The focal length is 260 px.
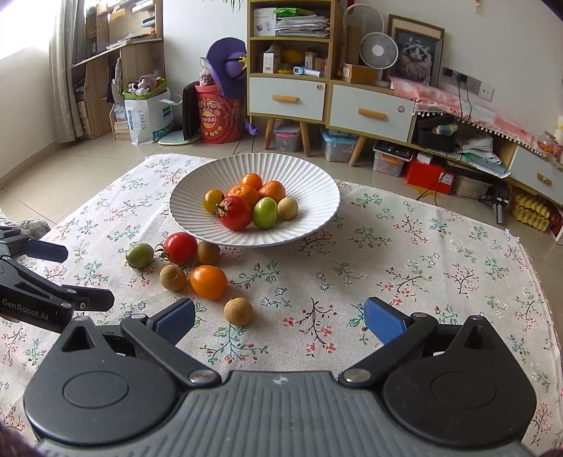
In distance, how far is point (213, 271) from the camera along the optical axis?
0.787ft

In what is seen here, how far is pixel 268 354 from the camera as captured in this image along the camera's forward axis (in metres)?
0.206

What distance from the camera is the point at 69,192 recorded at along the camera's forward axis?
1.065 metres

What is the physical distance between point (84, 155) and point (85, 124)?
0.449 metres

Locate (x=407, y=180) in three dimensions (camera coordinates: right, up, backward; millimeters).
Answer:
(603, 274, -1111)

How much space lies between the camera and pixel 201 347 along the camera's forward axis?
0.207m

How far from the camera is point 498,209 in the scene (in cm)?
91.7

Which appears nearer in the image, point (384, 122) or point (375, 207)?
point (375, 207)

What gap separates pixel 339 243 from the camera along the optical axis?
0.312 m

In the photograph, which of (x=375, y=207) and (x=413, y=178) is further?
(x=413, y=178)

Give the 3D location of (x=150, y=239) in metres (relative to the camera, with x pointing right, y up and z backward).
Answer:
(-0.165, 0.000, -0.307)

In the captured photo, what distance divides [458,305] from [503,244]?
7.63 inches

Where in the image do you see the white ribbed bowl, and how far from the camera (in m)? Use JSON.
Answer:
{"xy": [310, 186], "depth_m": 0.347}

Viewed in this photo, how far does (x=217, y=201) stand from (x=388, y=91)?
0.985m

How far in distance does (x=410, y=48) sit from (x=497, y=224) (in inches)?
37.01

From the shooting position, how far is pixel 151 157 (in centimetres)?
49.9

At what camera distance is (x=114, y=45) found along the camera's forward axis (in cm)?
107.0

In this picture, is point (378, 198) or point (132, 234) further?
point (378, 198)
